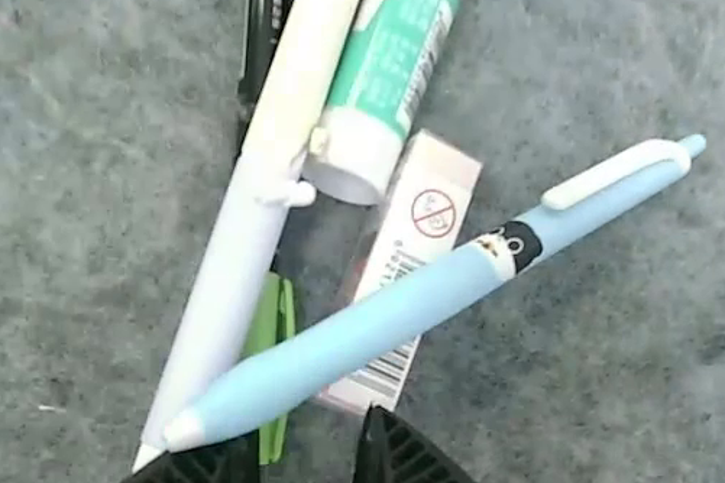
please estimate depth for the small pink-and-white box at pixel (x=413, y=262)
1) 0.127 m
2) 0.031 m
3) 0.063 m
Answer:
1
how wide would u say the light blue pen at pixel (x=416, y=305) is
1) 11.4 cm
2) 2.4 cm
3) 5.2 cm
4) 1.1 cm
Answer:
4
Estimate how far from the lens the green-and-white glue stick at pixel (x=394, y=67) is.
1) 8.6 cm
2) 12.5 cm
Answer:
2
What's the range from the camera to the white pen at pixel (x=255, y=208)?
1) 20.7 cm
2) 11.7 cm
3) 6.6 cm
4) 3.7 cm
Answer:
2
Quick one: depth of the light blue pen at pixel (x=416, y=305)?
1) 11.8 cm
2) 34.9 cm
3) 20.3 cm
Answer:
1
